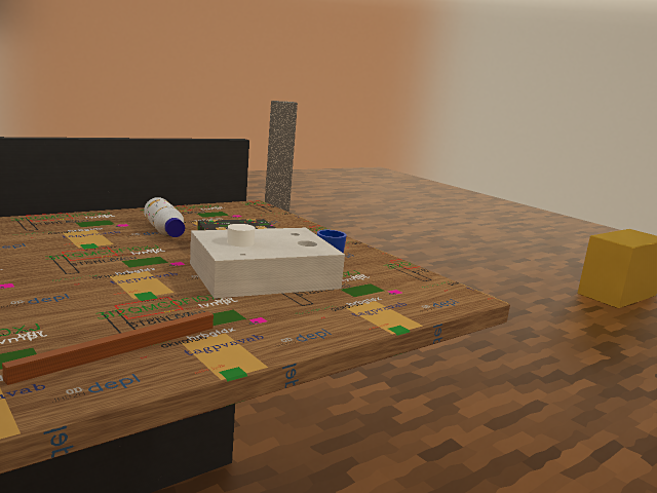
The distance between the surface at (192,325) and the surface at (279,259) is 6.7 in.
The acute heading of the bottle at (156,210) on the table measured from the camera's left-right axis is 61 degrees.
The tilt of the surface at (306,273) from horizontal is 90 degrees.
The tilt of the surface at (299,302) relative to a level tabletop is 0 degrees.
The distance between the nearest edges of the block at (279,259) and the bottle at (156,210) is 4.3 in.
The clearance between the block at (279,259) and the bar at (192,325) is 3.2 in.
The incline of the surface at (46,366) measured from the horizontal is 90 degrees.
